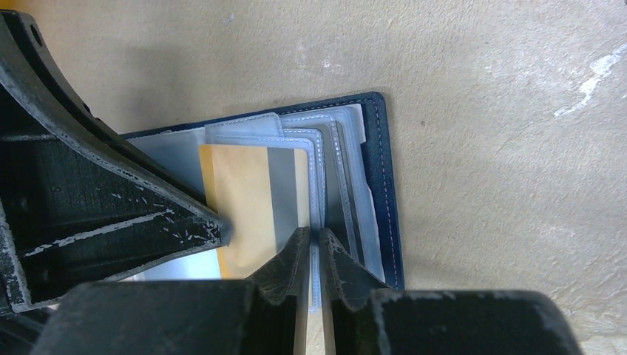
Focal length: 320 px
- TCP to the credit card at 248,207 along tool axis: 1.8 centimetres.
- the credit card at 248,207 L/R: Left.
